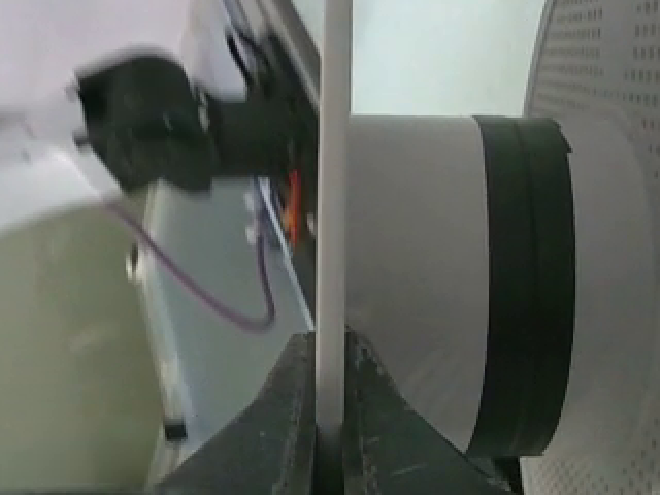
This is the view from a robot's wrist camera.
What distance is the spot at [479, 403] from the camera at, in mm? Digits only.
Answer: 179
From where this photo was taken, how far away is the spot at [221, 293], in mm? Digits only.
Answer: 795
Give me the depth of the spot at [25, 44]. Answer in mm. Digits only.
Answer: 840
